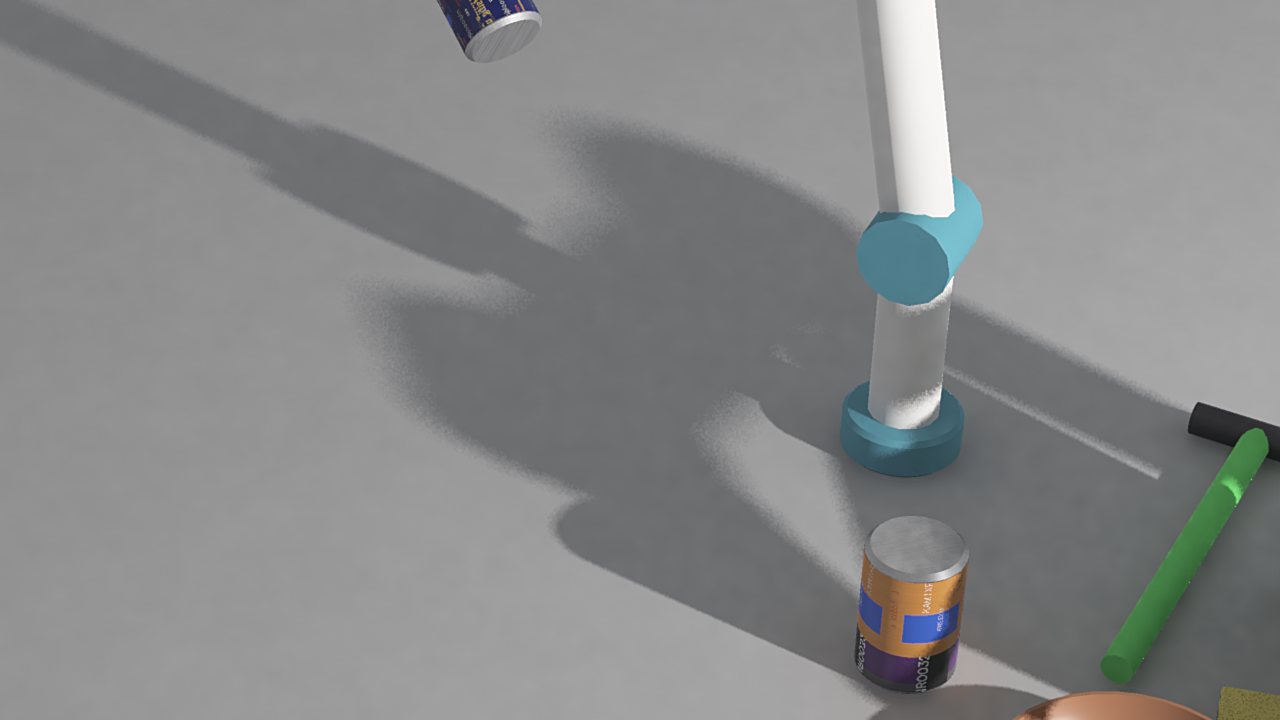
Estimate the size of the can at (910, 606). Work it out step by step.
Actual size ≈ 12.7 cm
Opposite edges: (903, 692), (919, 516)
Size in pixels = √((919 - 903)² + (692 - 516)²) = 177 px
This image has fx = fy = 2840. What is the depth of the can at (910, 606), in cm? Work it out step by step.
Distance = focal length · actual size / size in pixels = 2840 · 12.7 / 177 = 203.8 cm
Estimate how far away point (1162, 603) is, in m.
2.09
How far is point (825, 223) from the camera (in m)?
2.56
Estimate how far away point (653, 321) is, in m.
2.42
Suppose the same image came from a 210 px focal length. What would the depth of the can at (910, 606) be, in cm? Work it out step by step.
Distance = focal length · actual size / size in pixels = 210 · 12.7 / 177 = 15.1 cm
